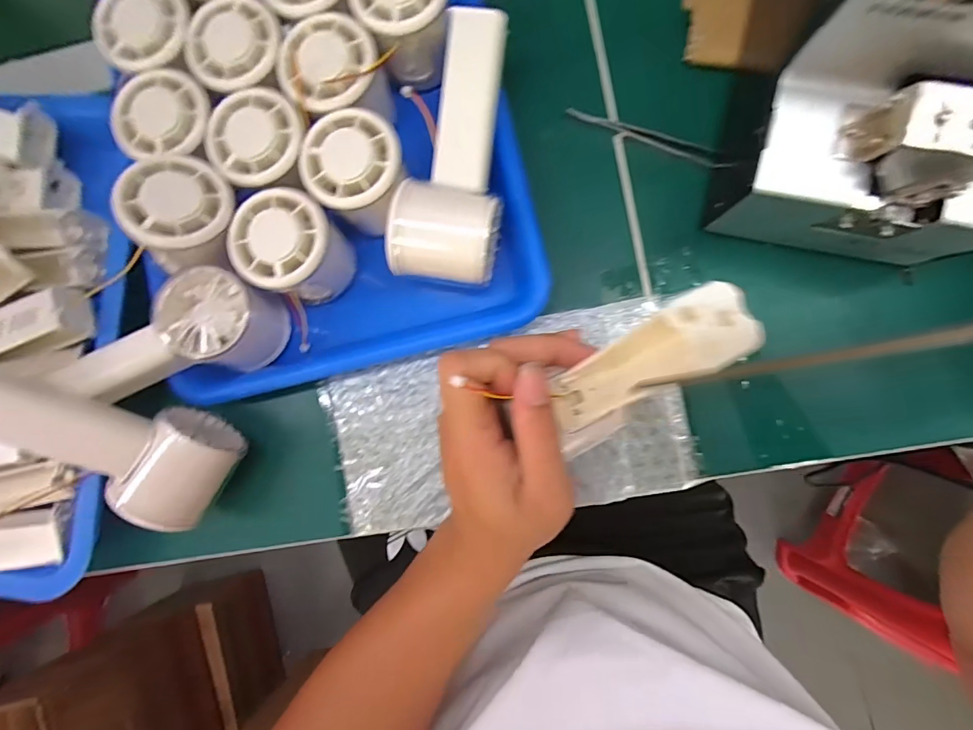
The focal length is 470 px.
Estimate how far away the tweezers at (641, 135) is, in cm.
30.2
